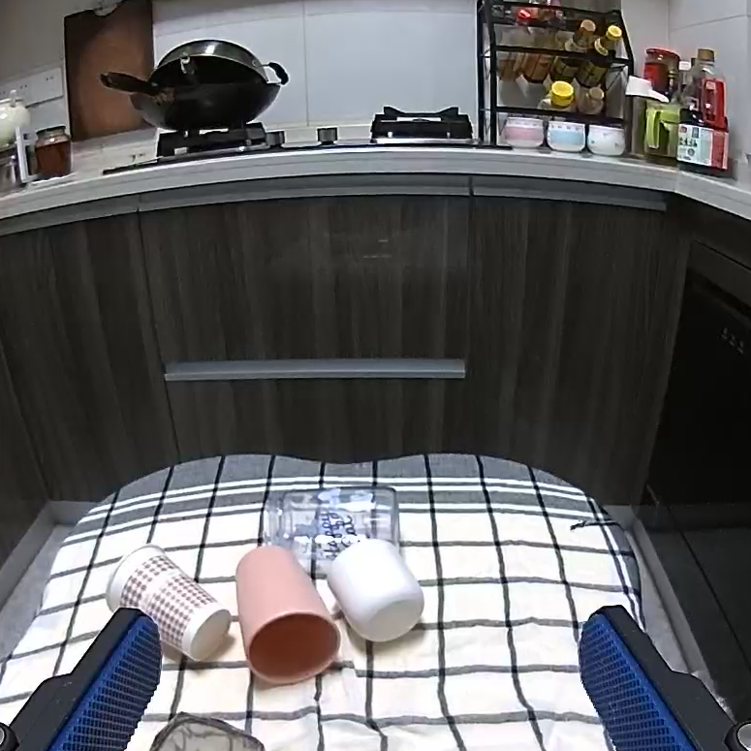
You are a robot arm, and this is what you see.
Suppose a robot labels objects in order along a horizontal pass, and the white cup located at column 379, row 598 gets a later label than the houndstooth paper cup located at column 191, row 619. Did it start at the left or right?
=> Left
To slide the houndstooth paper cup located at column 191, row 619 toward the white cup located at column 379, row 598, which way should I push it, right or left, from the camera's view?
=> Right
